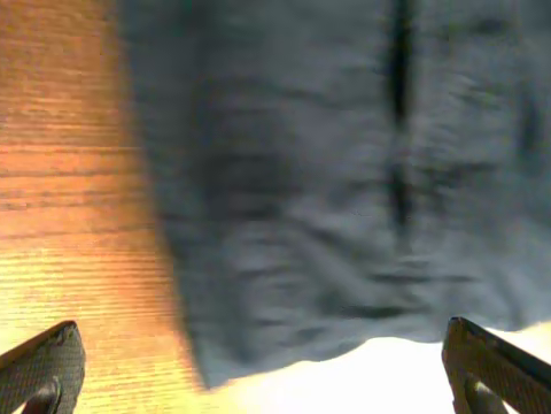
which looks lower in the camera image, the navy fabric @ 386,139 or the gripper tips the gripper tips
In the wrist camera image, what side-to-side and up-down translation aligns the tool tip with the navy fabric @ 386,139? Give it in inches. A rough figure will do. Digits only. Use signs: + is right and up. [2, 1]
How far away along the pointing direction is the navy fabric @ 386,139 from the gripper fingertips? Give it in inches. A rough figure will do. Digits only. 3
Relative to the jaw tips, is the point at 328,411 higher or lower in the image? lower
